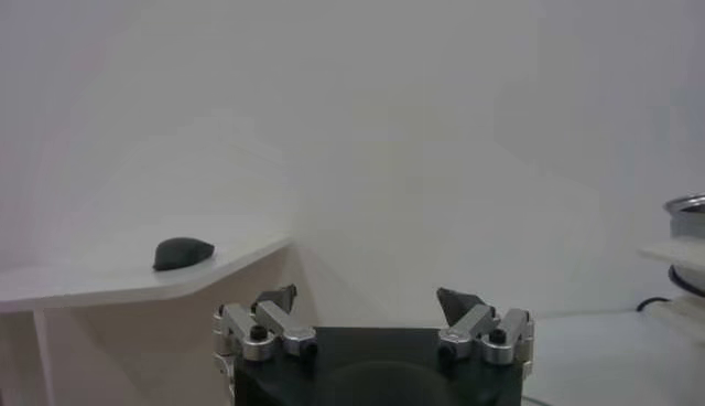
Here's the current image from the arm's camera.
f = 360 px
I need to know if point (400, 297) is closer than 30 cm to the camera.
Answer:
No.
